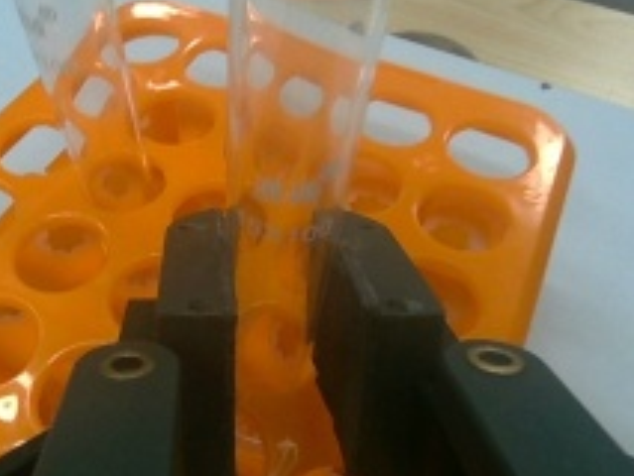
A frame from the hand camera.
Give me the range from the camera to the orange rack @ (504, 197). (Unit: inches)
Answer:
6 in
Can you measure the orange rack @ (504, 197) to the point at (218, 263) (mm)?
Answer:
77 mm
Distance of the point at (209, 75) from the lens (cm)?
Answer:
16 cm
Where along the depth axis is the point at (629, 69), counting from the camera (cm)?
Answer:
30 cm
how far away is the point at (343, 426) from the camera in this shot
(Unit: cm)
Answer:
8 cm
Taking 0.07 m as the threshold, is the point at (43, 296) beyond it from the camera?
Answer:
yes
